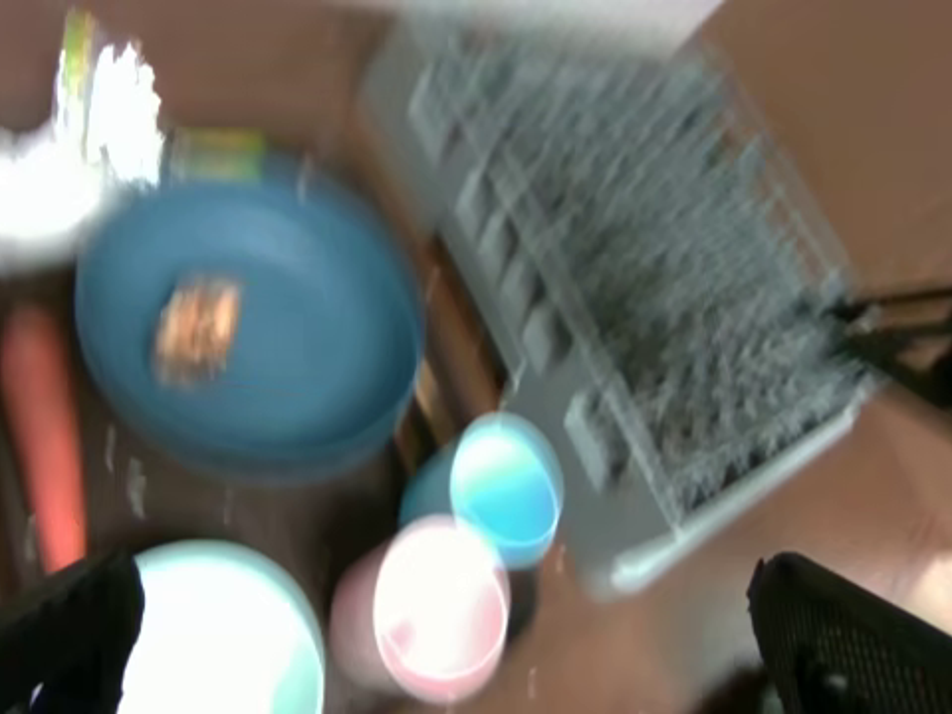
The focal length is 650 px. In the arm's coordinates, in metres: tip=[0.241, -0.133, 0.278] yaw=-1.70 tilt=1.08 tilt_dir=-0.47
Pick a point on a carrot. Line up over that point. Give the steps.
Carrot: pixel (32, 357)
Going straight down, the gripper lands at: (127, 677)
Error right in the picture: about -0.082 m
Error up in the picture: about 0.141 m
Picture right, in the arm's axes = (cos(yaw), sin(yaw)) = (cos(-1.70), sin(-1.70)) = (-0.129, -0.992)
Picture up, in the arm's axes = (-sin(yaw), cos(yaw)) = (0.992, -0.129)
Move = error right * picture right + error up * picture up = -0.082 * (-0.129, -0.992) + 0.141 * (0.992, -0.129) = (0.150, 0.063) m
New position = tip + move = (0.241, -0.133) + (0.150, 0.063) = (0.391, -0.070) m
Distance to move = sqrt(0.150^2 + 0.063^2) = 0.163 m
Lined up before the move (within 0.02 m)? 0.163 >= 0.02, so no
